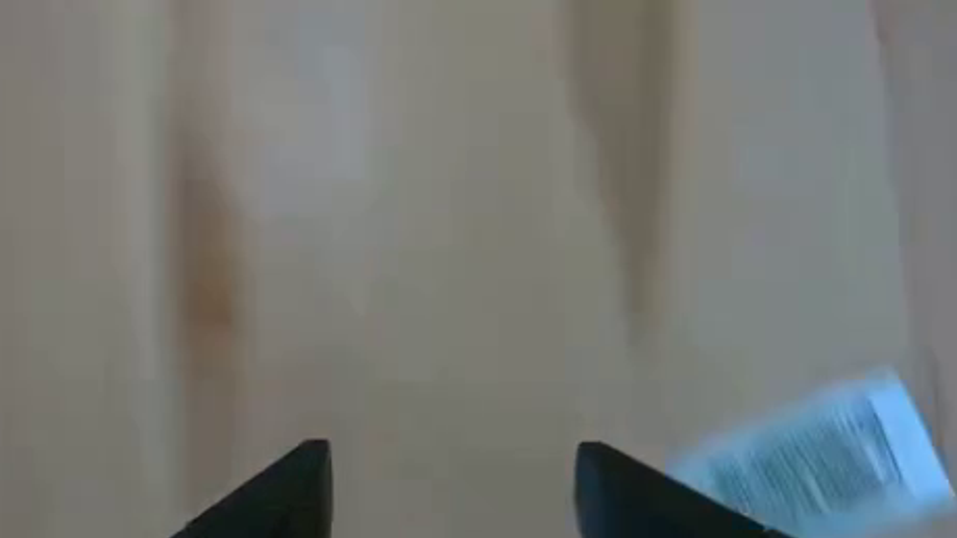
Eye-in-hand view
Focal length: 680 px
Tell me the gap between the fingertips and the thin white packet @ (830, 472). Answer in cm. A rough figure will do. Just the number. 11
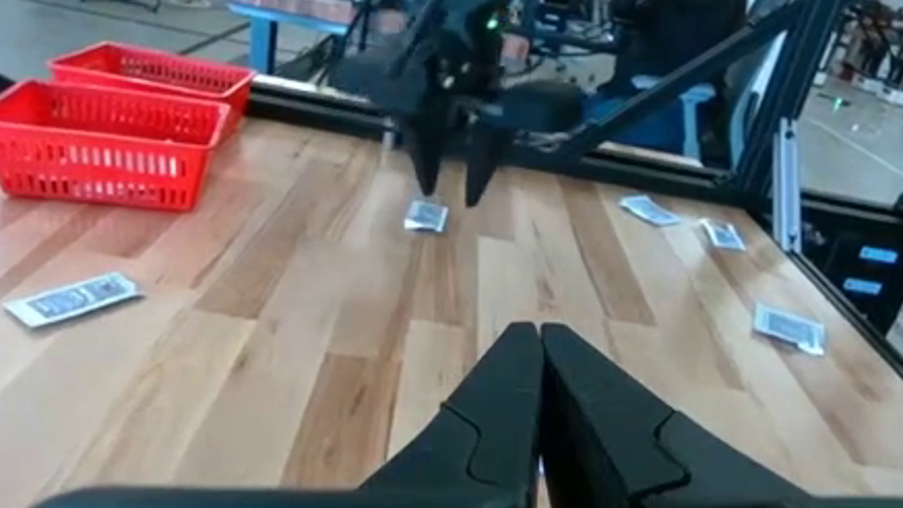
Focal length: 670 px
Tell me the gap between the fingertips and the small packet @ (65, 302). Answer in cm. A rough figure will do. Just the number. 37
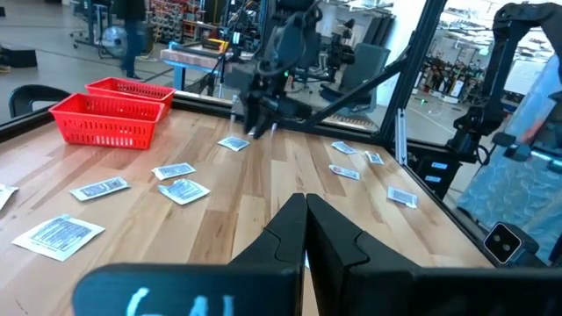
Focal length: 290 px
Tell me the gap between the fingertips and the small packet @ (92, 191). Answer in cm. A rough figure will do. Just the number. 36
